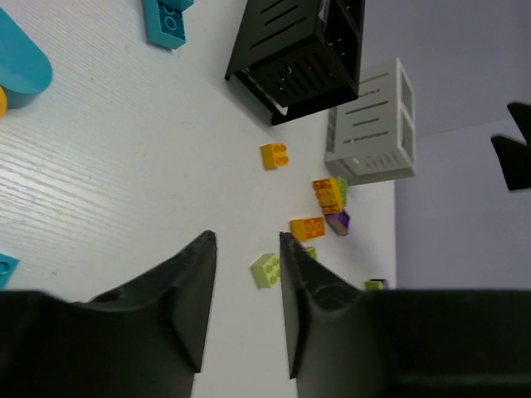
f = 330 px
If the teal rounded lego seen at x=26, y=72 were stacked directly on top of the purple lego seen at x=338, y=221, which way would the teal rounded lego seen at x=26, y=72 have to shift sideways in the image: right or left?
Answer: right
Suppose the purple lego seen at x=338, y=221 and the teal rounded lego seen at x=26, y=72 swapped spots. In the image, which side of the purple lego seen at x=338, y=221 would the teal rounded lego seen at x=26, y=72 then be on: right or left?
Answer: right
